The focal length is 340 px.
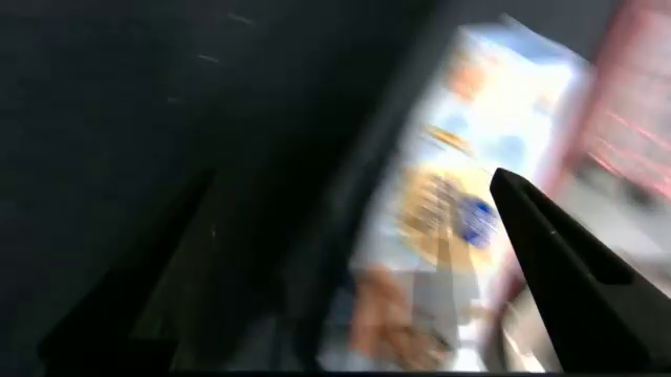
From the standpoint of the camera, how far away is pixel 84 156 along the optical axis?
279mm

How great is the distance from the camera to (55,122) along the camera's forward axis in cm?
25.7

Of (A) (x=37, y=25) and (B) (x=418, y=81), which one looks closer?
(A) (x=37, y=25)

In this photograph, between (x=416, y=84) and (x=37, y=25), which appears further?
(x=416, y=84)

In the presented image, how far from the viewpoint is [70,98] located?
25.8 cm

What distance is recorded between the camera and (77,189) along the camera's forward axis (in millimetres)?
284

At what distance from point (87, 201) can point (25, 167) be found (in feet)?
0.159

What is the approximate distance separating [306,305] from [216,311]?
0.081 meters

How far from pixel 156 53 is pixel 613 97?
374 millimetres

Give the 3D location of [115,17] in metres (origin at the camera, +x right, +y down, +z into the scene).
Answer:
(-0.160, -0.131, 0.254)

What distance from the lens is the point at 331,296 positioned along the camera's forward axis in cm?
28.8

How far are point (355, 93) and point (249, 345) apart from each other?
9.47 inches

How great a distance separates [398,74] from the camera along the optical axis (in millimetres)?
319

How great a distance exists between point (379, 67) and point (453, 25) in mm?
81

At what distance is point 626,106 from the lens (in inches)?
10.59

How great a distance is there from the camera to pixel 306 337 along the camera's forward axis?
284 mm

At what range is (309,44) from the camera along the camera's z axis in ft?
0.994

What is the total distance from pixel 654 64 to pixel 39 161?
48.8 cm

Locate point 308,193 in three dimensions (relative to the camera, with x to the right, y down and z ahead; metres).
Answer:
(-0.022, 0.000, 0.309)

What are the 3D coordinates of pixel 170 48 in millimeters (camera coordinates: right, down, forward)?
(-137, -122, 289)
